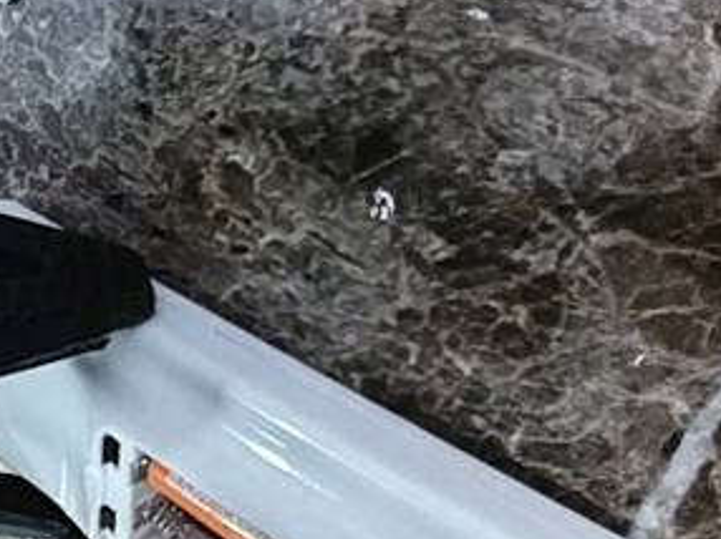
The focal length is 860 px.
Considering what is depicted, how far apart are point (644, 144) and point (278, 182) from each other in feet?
0.159

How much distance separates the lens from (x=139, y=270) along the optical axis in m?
0.118

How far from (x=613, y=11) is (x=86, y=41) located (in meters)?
0.080

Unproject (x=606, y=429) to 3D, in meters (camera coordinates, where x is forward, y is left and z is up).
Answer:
(0.097, -0.029, -0.018)

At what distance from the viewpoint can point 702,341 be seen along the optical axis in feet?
0.289

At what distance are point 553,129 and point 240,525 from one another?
6.2cm

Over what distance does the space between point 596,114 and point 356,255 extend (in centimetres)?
3.6

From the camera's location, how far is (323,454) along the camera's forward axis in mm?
102

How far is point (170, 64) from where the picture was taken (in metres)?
0.117

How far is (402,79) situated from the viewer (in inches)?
3.87

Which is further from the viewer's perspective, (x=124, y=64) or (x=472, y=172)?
(x=124, y=64)

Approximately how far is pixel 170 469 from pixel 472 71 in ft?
0.212

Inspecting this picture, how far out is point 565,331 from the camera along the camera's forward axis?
9.6cm

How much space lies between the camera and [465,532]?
0.310ft

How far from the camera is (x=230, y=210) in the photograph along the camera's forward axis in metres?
0.118

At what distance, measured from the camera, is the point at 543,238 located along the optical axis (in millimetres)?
95

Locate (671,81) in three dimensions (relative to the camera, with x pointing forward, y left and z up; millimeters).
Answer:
(82, -32, 19)

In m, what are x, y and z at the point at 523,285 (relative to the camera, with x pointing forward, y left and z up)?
(0.098, -0.019, -0.002)
